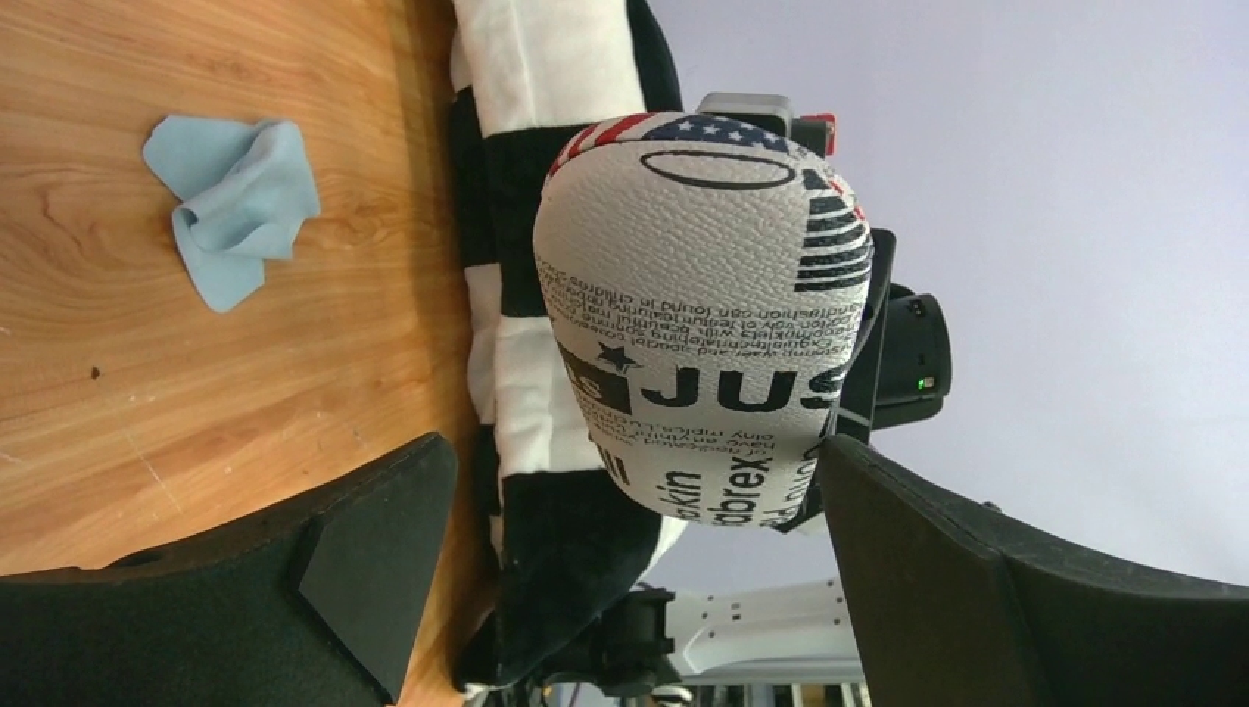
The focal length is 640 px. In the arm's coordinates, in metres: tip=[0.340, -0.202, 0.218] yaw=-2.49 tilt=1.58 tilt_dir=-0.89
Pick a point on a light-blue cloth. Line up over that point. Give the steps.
Light-blue cloth: at (237, 199)
Spot straight below the gripper: (632, 439)
Offset right in the image ≈ -0.002 m
Offset up in the image ≈ 0.160 m
Image right, in the arm's axes = (cos(yaw), sin(yaw)) = (cos(-2.49), sin(-2.49)) = (-0.795, -0.606)
Image up, in the arm's axes = (-sin(yaw), cos(yaw)) = (0.606, -0.795)
Move = offset right · image right + offset up · image up = -0.002 · (-0.795, -0.606) + 0.160 · (0.606, -0.795) = (0.099, -0.126) m
New position = tip + move = (0.340, -0.202) + (0.099, -0.126) = (0.439, -0.328) m
Length of the move = √(0.099² + (-0.126)²) = 0.160 m
Lined up before moving (within 0.02 m)? 0.160 ≥ 0.02, so no
